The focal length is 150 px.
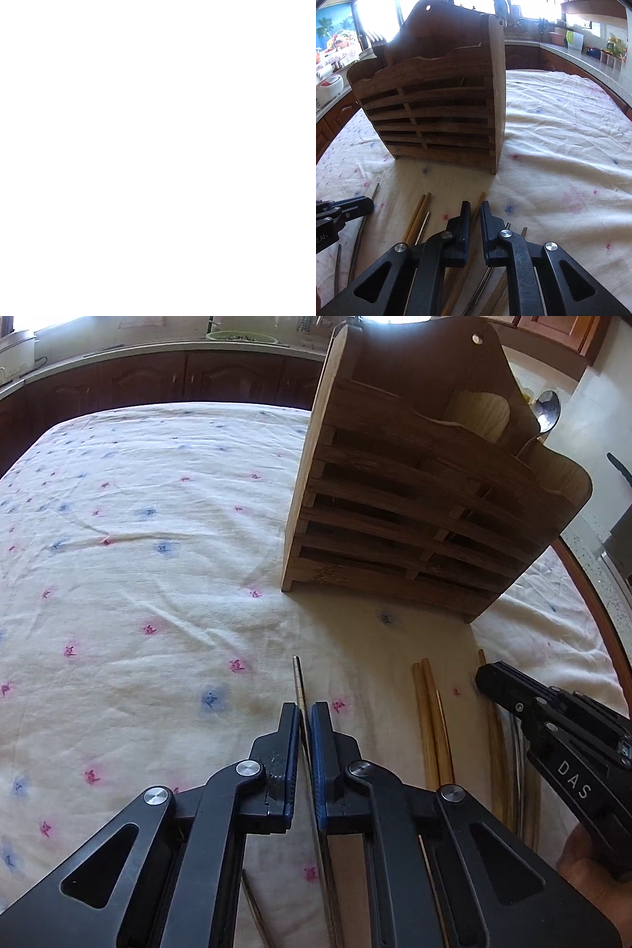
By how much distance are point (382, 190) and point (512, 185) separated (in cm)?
14.8

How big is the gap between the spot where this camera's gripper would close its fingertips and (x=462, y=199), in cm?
1.5

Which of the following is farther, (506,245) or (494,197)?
(494,197)

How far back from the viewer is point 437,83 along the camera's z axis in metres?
0.09

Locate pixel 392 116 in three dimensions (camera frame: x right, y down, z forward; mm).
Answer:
(-78, -41, 126)

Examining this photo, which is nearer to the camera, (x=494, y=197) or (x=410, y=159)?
(x=494, y=197)

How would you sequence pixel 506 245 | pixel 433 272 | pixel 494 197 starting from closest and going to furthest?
pixel 433 272, pixel 506 245, pixel 494 197

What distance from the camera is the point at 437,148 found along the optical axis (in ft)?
0.48

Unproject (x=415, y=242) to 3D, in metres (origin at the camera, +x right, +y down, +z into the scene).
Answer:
(-0.052, 0.074, 0.110)

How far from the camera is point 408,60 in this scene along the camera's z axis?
80 mm

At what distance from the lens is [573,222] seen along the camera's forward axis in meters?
0.10

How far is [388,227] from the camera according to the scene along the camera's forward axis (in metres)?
0.12

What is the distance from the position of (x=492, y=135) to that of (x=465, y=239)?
0.252 feet

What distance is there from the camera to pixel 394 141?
164 mm

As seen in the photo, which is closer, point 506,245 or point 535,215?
point 506,245

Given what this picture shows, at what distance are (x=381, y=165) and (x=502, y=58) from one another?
0.19m

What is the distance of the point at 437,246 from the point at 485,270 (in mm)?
54

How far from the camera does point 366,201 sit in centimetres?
12.7

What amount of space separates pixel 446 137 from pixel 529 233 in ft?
0.35

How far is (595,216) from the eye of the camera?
99 mm

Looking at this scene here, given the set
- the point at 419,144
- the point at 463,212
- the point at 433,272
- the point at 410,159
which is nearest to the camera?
the point at 433,272

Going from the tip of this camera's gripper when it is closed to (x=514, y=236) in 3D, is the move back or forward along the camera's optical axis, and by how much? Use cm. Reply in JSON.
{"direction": "back", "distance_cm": 5.3}

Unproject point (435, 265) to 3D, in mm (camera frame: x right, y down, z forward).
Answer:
(-17, 47, 52)

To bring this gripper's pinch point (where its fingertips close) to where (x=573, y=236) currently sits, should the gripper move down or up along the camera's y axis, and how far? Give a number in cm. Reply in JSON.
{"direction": "down", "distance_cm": 2.1}

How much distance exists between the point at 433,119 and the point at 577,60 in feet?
2.12

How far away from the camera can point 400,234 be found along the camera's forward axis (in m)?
0.12

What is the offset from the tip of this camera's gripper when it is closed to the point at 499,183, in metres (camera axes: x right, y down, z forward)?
(0.025, -0.019, 0.015)
